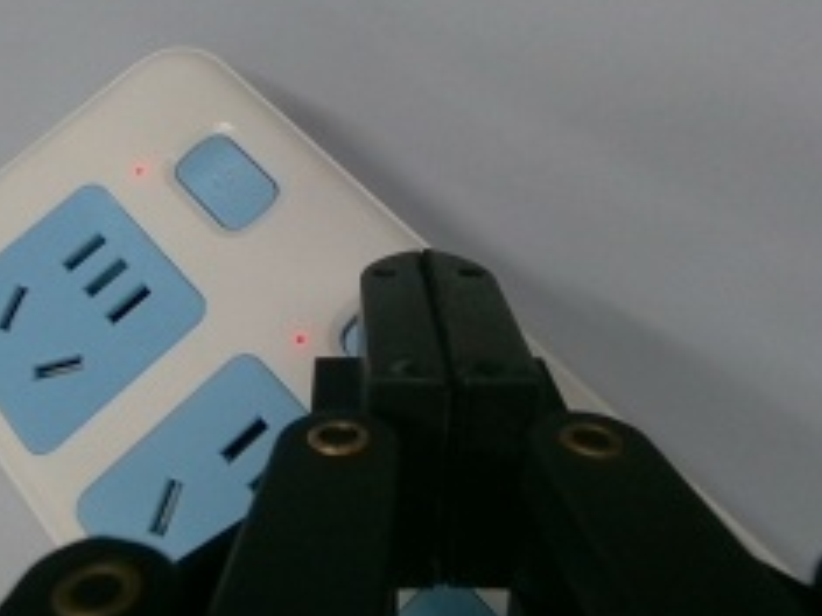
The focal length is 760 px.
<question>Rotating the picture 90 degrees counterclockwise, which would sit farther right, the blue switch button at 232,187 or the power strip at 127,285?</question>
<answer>the power strip</answer>
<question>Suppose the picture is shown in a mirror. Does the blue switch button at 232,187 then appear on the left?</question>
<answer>no</answer>
